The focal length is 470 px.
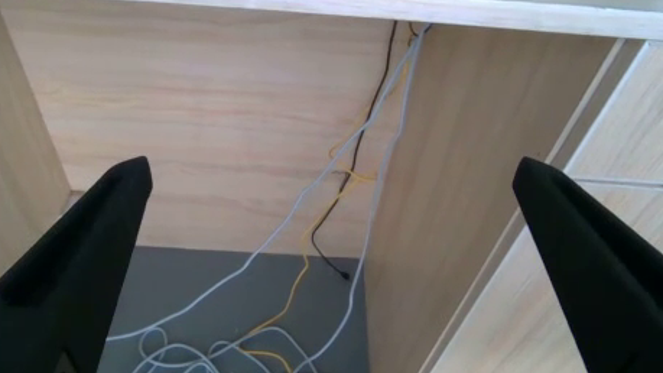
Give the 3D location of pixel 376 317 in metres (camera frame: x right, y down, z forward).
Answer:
(0.100, 0.297, 1.095)

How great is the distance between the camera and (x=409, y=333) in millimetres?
823

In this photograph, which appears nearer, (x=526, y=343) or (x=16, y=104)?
(x=526, y=343)

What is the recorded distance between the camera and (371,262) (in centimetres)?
116.6

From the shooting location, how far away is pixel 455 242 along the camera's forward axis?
0.641 meters

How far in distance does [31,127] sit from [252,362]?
2.287 feet

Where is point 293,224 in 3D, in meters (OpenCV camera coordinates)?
(-0.096, 0.099, 1.217)

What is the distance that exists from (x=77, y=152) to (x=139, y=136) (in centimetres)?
16.2

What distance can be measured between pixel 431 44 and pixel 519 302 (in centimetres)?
43.3

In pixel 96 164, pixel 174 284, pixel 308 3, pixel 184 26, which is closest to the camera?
pixel 308 3

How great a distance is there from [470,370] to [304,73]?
58.0 centimetres

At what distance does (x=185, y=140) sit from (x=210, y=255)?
37.5 centimetres

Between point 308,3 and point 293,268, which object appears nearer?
point 308,3

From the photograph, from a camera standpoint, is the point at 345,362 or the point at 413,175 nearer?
the point at 413,175

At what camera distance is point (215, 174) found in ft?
3.598

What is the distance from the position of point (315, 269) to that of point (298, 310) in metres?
0.123

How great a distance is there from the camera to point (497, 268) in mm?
518

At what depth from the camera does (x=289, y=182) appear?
1.113 m

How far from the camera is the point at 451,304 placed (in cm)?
64.4

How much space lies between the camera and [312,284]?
124.5cm

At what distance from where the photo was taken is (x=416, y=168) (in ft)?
2.758

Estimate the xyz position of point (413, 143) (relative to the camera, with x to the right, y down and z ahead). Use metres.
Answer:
(0.145, -0.074, 0.870)

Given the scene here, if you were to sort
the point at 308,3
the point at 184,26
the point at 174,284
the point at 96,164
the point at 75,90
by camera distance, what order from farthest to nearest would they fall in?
the point at 174,284
the point at 96,164
the point at 75,90
the point at 184,26
the point at 308,3
